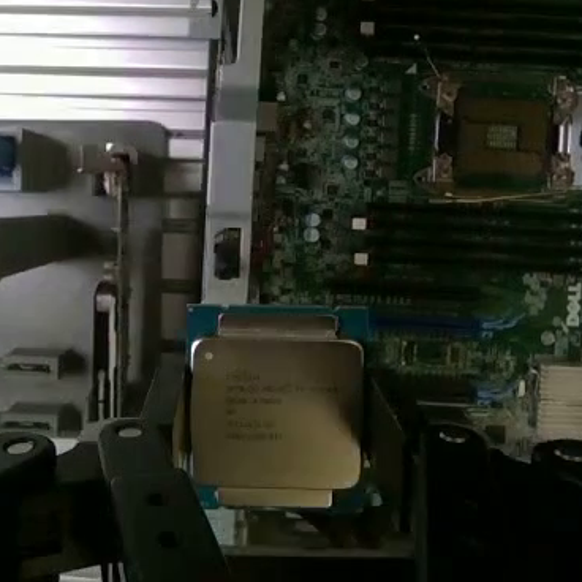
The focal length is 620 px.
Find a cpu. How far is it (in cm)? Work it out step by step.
Pixel: (279, 411)
Endpoints: (273, 506), (277, 307)
Span in pixels = sqrt((277 - 273)^2 + (506 - 307)^2) = 199 px
Real span: about 4.4 cm
Distance = focal length * real span / span in pixels = 620 * 4.4 / 199 = 13.7 cm
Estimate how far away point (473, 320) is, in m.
0.379
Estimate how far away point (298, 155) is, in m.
0.382
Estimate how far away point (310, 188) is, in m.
0.382
